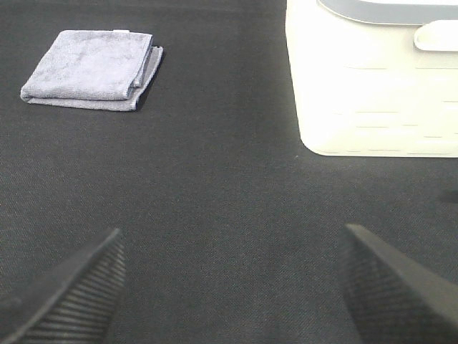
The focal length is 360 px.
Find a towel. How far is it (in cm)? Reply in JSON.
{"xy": [91, 69], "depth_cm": 50.1}
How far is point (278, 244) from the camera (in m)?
0.362
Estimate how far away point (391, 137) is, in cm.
39.7
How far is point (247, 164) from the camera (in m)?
0.426
